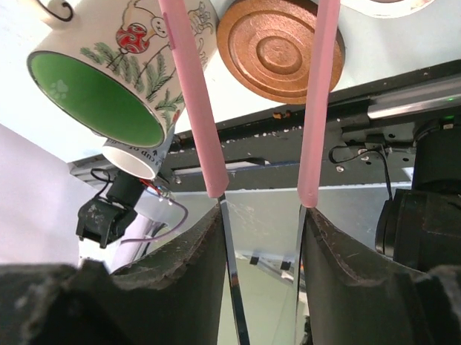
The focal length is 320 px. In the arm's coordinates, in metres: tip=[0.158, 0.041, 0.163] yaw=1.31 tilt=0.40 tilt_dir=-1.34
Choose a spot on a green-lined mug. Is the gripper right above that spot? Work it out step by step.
Green-lined mug: at (101, 63)
Spot straight below the gripper: (343, 3)
Error right in the image ≈ -0.124 m
Error up in the image ≈ 0.003 m
Image right, in the arm's axes = (cos(yaw), sin(yaw)) = (cos(1.31), sin(1.31)) = (0.258, 0.966)
Image up, in the arm's axes = (-sin(yaw), cos(yaw)) = (-0.966, 0.258)
Move = error right × image right + error up × image up = -0.124 × (0.258, 0.966) + 0.003 × (-0.966, 0.258) = (-0.035, -0.119) m
Goal = tip + move = (0.158, 0.041) + (-0.035, -0.119) = (0.123, -0.078) m
Length of the move = √((-0.035)² + (-0.119)²) = 0.124 m
Lined up (within 0.02 m)? 0.124 ≥ 0.02, so no
